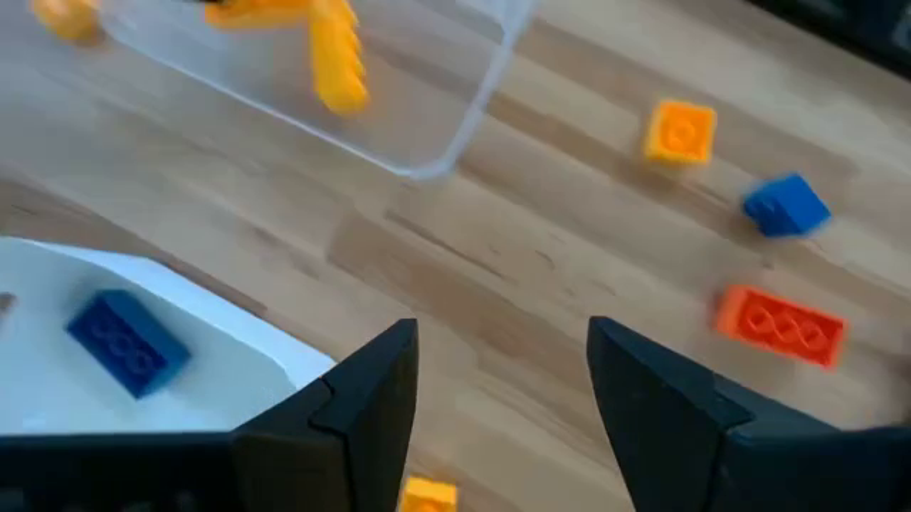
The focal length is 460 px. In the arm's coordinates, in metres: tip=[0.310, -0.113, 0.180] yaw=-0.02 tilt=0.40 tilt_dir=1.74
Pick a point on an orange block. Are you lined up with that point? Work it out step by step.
Orange block: at (760, 319)
Spot straight below the gripper: (501, 294)
Error right in the picture ≈ 0.155 m
Error up in the picture ≈ -0.014 m
Picture right, in the arm's axes = (cos(yaw), sin(yaw)) = (cos(-0.02), sin(-0.02)) = (1.000, -0.020)
Picture up, in the arm's axes = (-sin(yaw), cos(yaw)) = (0.020, 1.000)
Move = error right · picture right + error up · picture up = 0.155 · (1.000, -0.020) + (-0.014) · (0.020, 1.000) = (0.155, -0.017) m
New position = tip + move = (0.310, -0.113) + (0.155, -0.017) = (0.465, -0.130) m
Length of the move = √(0.155² + (-0.017)²) = 0.156 m
Lined up (within 0.02 m)? 0.156 ≥ 0.02, so no
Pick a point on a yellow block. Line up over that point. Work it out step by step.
Yellow block: at (432, 489)
Spot straight below the gripper: (501, 294)
Error right in the picture ≈ -0.044 m
Error up in the picture ≈ -0.121 m
Picture right, in the arm's axes = (cos(yaw), sin(yaw)) = (cos(-0.02), sin(-0.02)) = (1.000, -0.020)
Picture up, in the arm's axes = (-sin(yaw), cos(yaw)) = (0.020, 1.000)
Move = error right · picture right + error up · picture up = -0.044 · (1.000, -0.020) + (-0.121) · (0.020, 1.000) = (-0.046, -0.120) m
New position = tip + move = (0.310, -0.113) + (-0.046, -0.120) = (0.264, -0.233) m
Length of the move = √((-0.046)² + (-0.120)²) = 0.129 m
Lined up before the move (within 0.02 m)? 0.129 ≥ 0.02, so no
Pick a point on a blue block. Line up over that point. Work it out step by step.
Blue block: at (134, 347)
Spot straight below the gripper: (501, 294)
Error right in the picture ≈ -0.225 m
Error up in the picture ≈ -0.032 m
Picture right, in the arm's axes = (cos(yaw), sin(yaw)) = (cos(-0.02), sin(-0.02)) = (1.000, -0.020)
Picture up, in the arm's axes = (-sin(yaw), cos(yaw)) = (0.020, 1.000)
Move = error right · picture right + error up · picture up = -0.225 · (1.000, -0.020) + (-0.032) · (0.020, 1.000) = (-0.226, -0.028) m
New position = tip + move = (0.310, -0.113) + (-0.226, -0.028) = (0.084, -0.141) m
Length of the move = √((-0.226)² + (-0.028)²) = 0.228 m
Lined up before the move (within 0.02 m)? 0.228 ≥ 0.02, so no
